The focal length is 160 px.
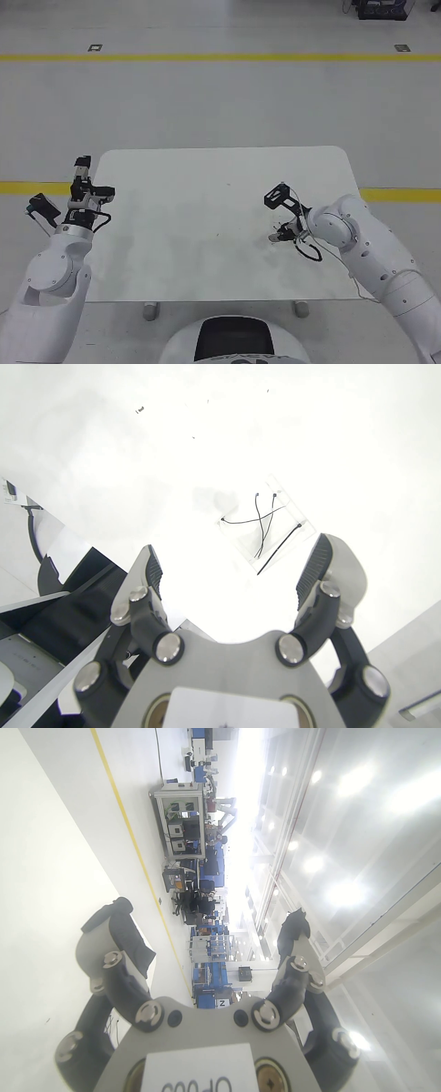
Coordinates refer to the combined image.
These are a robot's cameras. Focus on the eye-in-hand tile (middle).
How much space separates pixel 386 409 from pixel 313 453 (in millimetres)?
98

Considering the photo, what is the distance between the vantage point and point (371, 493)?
20.4cm

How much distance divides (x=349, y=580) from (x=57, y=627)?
75.8cm

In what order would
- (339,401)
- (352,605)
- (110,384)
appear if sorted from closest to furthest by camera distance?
(352,605)
(339,401)
(110,384)

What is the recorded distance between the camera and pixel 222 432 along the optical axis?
206 millimetres

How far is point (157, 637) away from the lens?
0.069 meters

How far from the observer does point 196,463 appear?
222mm

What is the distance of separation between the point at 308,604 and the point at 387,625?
0.313 meters

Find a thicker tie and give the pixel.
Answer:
(277, 550)

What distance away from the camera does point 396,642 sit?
1.095 metres

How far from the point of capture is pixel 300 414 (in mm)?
187

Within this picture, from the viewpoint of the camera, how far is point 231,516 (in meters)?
0.238

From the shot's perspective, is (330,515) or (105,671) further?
(330,515)

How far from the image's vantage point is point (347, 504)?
0.697 feet

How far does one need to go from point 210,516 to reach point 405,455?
0.894 feet

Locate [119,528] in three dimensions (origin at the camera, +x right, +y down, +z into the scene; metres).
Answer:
(-0.157, -0.030, 0.264)

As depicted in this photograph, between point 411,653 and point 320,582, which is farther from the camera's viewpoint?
point 411,653

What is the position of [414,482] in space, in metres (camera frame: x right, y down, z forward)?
(0.263, -0.086, 0.193)

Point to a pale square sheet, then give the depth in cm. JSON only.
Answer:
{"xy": [293, 504], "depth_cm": 22.1}
